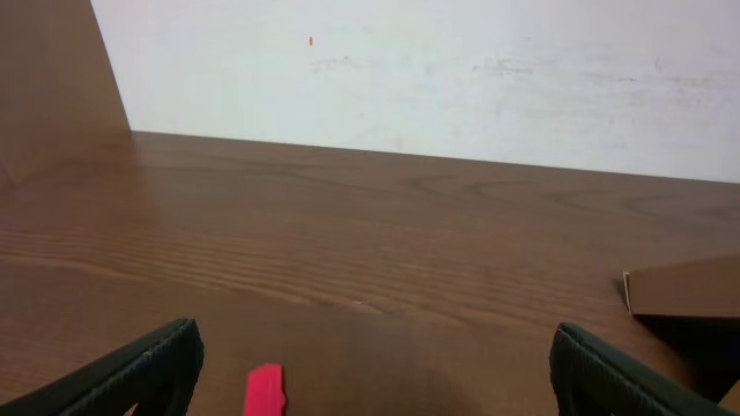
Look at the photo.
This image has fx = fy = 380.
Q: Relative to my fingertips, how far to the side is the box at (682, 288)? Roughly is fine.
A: 22 cm to the right, roughly.
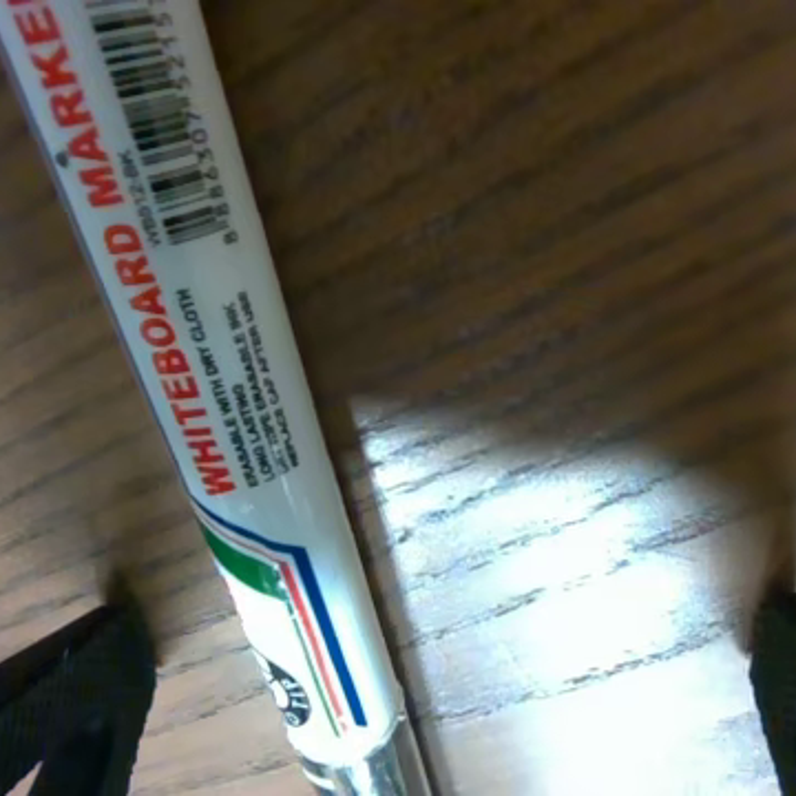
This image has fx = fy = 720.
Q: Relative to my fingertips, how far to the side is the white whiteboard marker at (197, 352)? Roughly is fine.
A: 2 cm to the left, roughly.
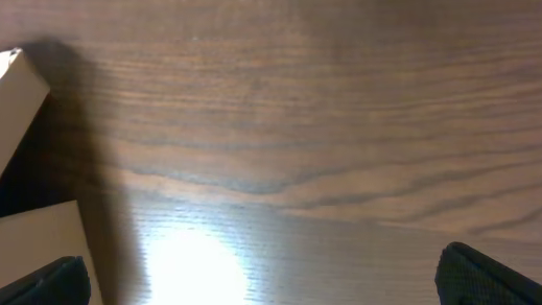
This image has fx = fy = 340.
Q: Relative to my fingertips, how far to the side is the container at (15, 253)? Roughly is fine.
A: 16 cm to the left, roughly.
